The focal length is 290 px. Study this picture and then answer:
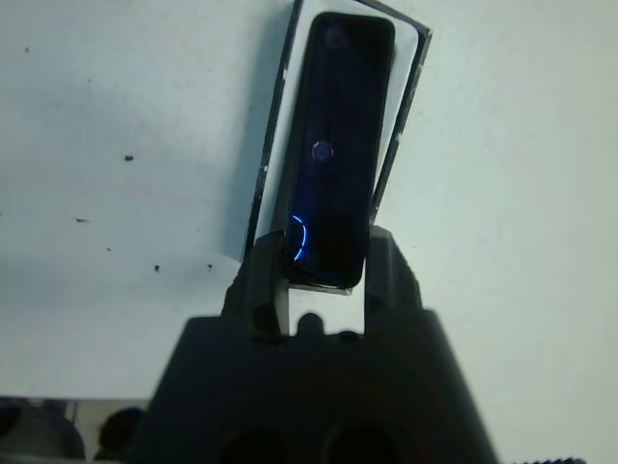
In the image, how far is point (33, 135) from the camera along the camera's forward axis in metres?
0.10

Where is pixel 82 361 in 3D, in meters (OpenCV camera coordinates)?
(-0.104, 0.050, 0.124)

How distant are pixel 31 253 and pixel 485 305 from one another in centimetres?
23.8

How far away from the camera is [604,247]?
21.4cm

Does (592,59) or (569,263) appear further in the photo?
(569,263)

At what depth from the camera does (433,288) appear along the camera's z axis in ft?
0.56

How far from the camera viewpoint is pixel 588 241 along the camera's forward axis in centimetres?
20.5

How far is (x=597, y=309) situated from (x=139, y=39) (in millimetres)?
349

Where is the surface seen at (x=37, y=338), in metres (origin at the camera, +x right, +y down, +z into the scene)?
(-0.117, 0.038, 0.116)

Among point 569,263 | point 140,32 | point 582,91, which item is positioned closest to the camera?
point 140,32

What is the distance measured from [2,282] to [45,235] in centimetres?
2.6

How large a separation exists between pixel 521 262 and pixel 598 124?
97 mm

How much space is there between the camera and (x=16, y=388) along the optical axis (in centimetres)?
11.9

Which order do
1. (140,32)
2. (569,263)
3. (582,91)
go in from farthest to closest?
(569,263), (582,91), (140,32)

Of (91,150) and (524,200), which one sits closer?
(91,150)

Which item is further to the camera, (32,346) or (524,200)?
(524,200)

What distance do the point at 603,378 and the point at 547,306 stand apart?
0.15 meters

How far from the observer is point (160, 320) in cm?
12.9

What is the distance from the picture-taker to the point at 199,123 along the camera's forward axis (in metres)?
0.11

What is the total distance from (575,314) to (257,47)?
0.29 metres

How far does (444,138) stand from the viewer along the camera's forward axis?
0.14 m

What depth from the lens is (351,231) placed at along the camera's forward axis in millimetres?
114

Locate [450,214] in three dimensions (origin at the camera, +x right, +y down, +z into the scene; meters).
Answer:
(0.073, -0.019, 0.158)
